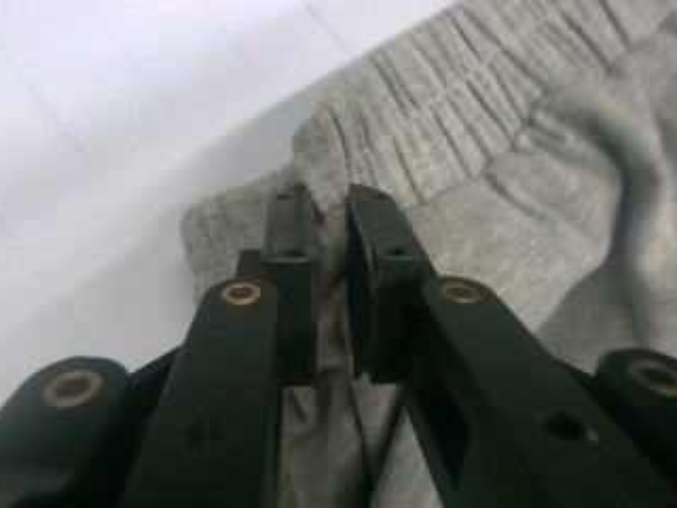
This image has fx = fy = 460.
the waistband @ (447,117) depth from viewpoint (cm) = 15.2
range delta the surface at (202,121) minus the surface at (422,322) (cm) = 6.0
camera range to the surface at (595,153) (cm) = 16.5
sensor-to-surface at (515,299) distance (cm) = 14.4
which nearer the surface at (650,310) or the surface at (413,324) = surface at (413,324)
depth reading for the surface at (574,324) (cm) = 14.8
direct distance the surface at (515,299)–the waistband @ (447,117) (cm) = 6.2
